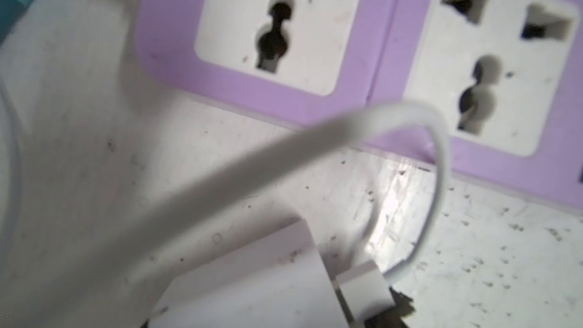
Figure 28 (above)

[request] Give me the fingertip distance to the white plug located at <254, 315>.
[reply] 3.0 centimeters
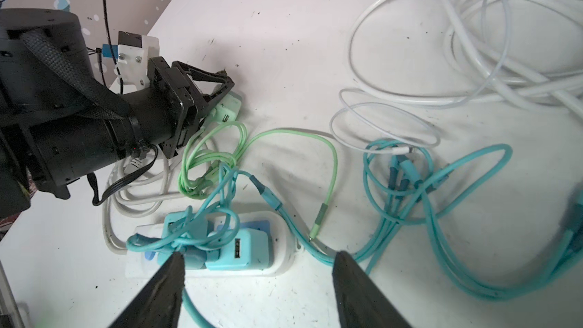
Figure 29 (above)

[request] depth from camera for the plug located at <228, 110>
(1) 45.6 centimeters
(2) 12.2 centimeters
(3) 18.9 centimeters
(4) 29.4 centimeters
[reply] 4
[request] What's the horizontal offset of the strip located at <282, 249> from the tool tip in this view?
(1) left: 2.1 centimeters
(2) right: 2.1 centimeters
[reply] 2
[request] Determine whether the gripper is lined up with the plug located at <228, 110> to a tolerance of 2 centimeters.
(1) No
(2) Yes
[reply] 1
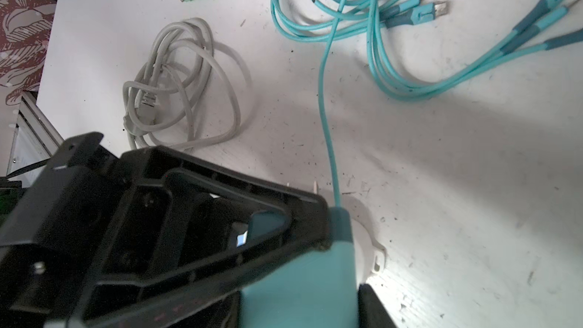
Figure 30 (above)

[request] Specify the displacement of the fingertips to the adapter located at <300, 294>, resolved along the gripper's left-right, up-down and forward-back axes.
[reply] right: 0.1 centimeters / up: 1.4 centimeters / back: 0.9 centimeters
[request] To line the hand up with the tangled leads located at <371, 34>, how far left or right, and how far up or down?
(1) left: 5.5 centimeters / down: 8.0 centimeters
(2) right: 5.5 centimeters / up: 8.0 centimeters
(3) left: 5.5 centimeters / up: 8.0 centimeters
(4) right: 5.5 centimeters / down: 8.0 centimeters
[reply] 2
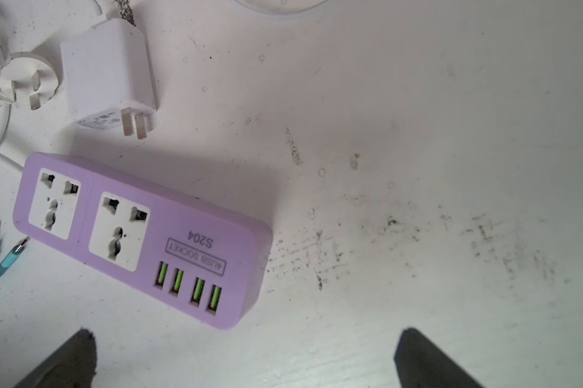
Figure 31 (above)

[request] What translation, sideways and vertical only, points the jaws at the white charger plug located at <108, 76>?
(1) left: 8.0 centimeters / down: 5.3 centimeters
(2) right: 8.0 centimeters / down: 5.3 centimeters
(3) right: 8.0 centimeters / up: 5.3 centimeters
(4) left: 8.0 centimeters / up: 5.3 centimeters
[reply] 4
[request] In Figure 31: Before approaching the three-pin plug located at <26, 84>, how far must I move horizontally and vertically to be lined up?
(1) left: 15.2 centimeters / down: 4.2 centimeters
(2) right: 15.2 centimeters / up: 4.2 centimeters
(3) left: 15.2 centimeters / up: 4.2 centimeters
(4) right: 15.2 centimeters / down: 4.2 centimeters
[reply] 3
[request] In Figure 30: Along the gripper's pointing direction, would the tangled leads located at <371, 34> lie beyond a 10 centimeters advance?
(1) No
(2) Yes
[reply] 2
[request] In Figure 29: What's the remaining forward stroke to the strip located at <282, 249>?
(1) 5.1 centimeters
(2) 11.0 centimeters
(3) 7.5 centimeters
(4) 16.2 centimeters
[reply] 3
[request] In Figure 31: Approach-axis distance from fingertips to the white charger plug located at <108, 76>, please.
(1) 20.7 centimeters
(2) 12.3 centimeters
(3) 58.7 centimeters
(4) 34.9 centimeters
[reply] 2
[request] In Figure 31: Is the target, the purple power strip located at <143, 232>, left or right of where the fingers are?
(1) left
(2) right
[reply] 1
